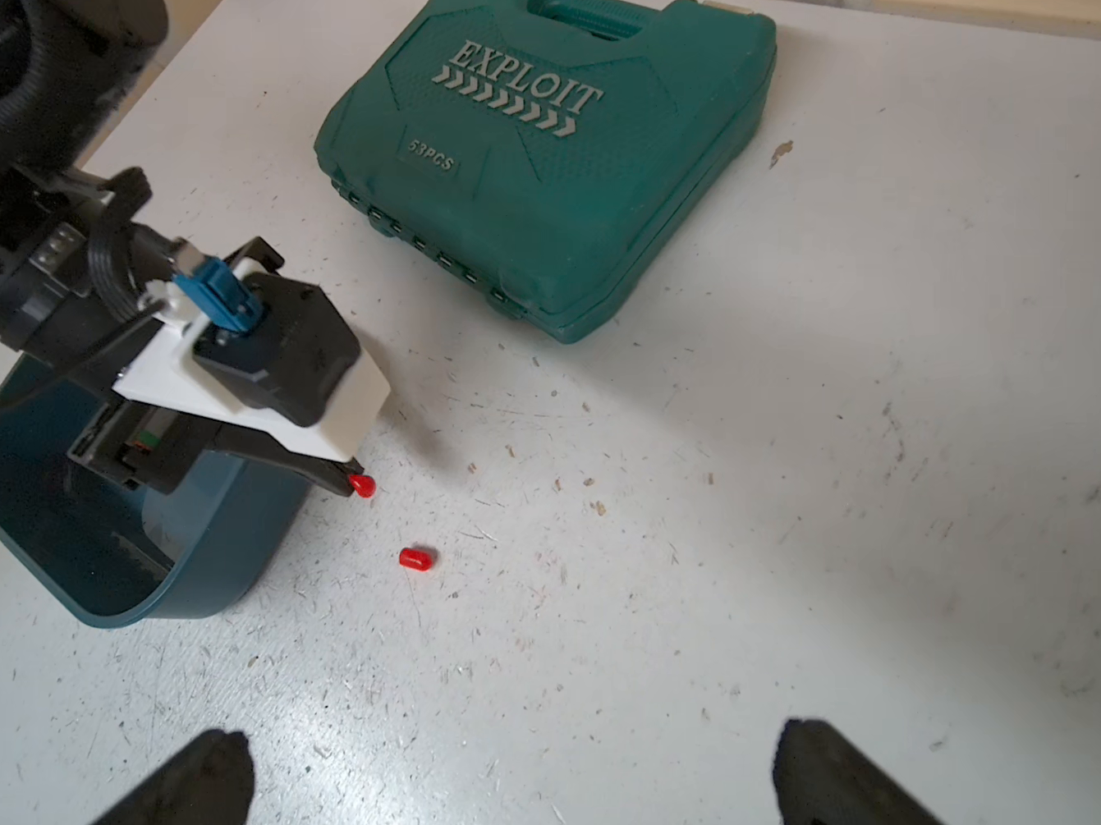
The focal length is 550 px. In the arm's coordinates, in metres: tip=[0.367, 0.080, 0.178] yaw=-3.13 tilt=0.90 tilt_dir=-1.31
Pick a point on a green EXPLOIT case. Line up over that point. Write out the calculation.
Green EXPLOIT case: at (529, 139)
Spot straight below the gripper: (620, 724)
Offset right in the image ≈ -0.022 m
Offset up in the image ≈ 0.280 m
Image right, in the arm's axes = (cos(yaw), sin(yaw)) = (cos(-3.13), sin(-3.13)) = (-1.000, -0.012)
Image up, in the arm's axes = (-sin(yaw), cos(yaw)) = (0.012, -1.000)
Move = offset right × image right + offset up × image up = -0.022 × (-1.000, -0.012) + 0.280 × (0.012, -1.000) = (0.025, -0.280) m
New position = tip + move = (0.367, 0.080) + (0.025, -0.280) = (0.392, -0.200) m
Length of the move = √(0.025² + (-0.280)²) = 0.281 m
Lined up before the move (within 0.02 m)? 0.281 ≥ 0.02, so no
